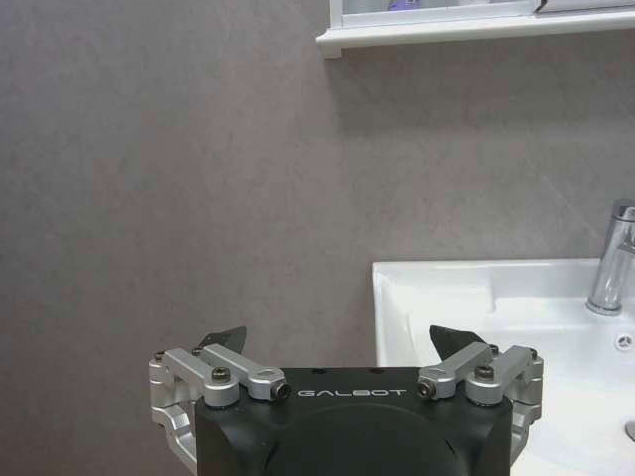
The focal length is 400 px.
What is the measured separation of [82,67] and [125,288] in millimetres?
433

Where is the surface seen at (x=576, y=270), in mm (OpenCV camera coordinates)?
(463, 58, 696)

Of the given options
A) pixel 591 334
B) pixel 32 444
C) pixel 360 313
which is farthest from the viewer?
pixel 32 444

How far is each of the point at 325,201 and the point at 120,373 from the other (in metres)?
0.625

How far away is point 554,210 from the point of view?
0.693 m

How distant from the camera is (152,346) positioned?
863mm

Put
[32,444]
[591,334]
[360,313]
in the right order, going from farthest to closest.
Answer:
[32,444]
[360,313]
[591,334]

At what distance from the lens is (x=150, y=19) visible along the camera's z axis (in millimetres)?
673

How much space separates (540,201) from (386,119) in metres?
0.309

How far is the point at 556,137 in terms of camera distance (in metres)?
0.657

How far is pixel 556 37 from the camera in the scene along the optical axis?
0.613 meters

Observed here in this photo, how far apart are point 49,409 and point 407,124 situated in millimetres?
1052

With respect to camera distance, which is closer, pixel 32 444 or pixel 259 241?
pixel 259 241

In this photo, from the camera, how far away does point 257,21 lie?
65.6 centimetres

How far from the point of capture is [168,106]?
713 millimetres

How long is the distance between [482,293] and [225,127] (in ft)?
1.804

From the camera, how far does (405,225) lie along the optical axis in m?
0.729

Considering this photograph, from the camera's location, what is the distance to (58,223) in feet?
2.636

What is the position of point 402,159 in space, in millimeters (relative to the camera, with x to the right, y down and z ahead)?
(150, -138, 694)

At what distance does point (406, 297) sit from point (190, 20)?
606mm

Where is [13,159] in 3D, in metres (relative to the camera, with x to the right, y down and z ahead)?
(-0.601, -0.155, 0.774)

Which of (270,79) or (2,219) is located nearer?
(270,79)

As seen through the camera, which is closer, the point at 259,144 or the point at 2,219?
the point at 259,144
